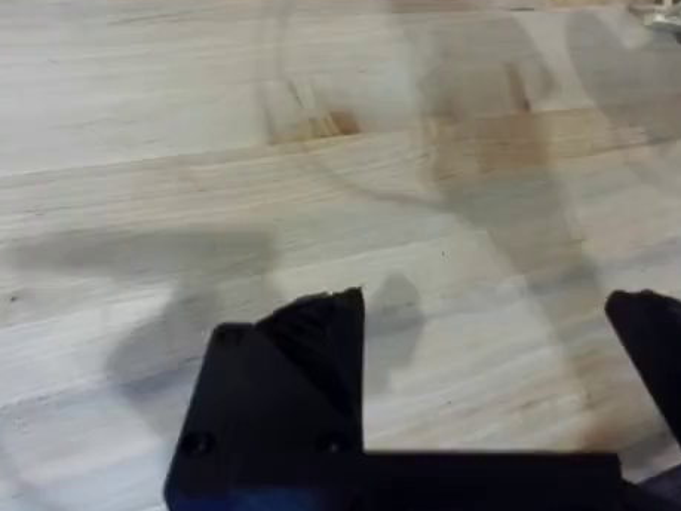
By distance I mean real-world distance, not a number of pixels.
Question: How long would a straight line from the point at (435, 433) to the point at (196, 208) be? A rough figure will do. Don't use digits.
Answer: two hundred fifty-six millimetres

Question: How long would a straight line from the point at (122, 131) to the point at (359, 85) be? A rough figure will do. Don't use digits.
Answer: one hundred seventy-seven millimetres

Question: How long would a straight line from the point at (166, 57) to the point at (517, 86) be? A rough figure will do. Don't use digits.
Answer: two hundred eighty-nine millimetres

Question: Compute the depth of the point at (499, 412) in camera coordinates. A rough figure will do. Don't use digits.
Answer: four hundred fifty-four millimetres

Question: What's the depth of the point at (359, 85) in this frame? A rough figure will do. Don't use digits.
Answer: four hundred twenty-three millimetres

Question: Is the gap between the camera and the point at (122, 131) smaller than 500 millimetres? (yes/no)
Answer: yes

Question: how far away is the point at (166, 57) from the camera in this shot
A rough figure will do. Don't use digits.
Answer: three hundred seventy-nine millimetres

